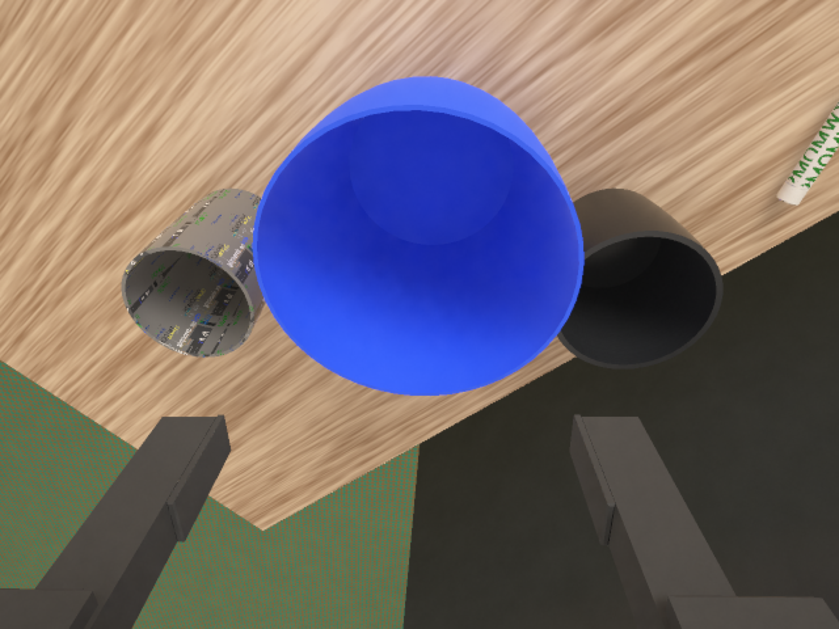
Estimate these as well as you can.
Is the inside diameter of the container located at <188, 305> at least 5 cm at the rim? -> yes
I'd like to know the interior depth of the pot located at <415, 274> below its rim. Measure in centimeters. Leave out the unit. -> 16
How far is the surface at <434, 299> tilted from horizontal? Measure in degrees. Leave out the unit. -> 79
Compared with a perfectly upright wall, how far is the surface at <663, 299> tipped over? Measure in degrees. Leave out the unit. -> 7
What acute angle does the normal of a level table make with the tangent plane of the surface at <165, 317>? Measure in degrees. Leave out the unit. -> 1
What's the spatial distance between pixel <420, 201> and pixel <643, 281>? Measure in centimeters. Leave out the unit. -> 20
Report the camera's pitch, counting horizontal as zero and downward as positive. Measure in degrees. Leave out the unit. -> 55
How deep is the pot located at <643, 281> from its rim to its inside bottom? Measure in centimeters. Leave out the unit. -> 9
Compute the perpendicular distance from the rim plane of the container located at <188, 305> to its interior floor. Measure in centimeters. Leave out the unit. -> 11
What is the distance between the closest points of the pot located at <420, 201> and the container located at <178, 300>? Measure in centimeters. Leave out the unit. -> 4
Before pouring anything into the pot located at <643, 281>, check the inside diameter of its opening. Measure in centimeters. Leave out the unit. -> 10
